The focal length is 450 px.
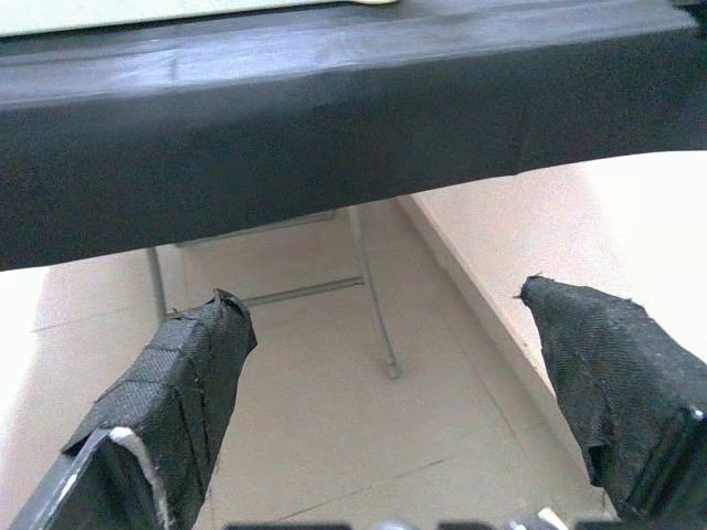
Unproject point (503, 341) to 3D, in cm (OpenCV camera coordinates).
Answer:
(30.2, 16.0, 91.8)

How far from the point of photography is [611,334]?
74 mm

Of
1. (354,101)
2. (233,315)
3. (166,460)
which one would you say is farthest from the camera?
(354,101)

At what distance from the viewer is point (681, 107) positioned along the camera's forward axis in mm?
369

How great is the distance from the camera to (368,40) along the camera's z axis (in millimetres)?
339

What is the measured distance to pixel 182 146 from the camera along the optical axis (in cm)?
29.6

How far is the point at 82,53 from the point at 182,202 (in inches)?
4.95

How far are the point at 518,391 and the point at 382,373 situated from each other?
0.910ft

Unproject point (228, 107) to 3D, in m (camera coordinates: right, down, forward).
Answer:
(-0.085, -0.103, 0.292)

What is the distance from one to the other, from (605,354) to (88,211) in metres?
0.332

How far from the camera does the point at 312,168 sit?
326 mm

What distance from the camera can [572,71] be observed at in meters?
0.334

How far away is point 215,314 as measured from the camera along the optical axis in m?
0.087

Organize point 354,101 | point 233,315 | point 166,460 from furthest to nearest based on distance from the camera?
point 354,101, point 233,315, point 166,460

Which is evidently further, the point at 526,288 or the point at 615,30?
the point at 615,30

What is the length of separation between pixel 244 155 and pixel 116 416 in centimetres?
26.9

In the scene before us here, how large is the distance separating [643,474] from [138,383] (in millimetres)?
77

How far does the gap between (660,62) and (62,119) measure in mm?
435

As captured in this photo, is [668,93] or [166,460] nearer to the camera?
[166,460]

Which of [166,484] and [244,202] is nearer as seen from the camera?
[166,484]

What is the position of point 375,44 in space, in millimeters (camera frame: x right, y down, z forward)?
(13, -166, 334)

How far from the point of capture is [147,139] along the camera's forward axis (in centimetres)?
29.0

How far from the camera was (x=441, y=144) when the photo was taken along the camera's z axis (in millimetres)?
339
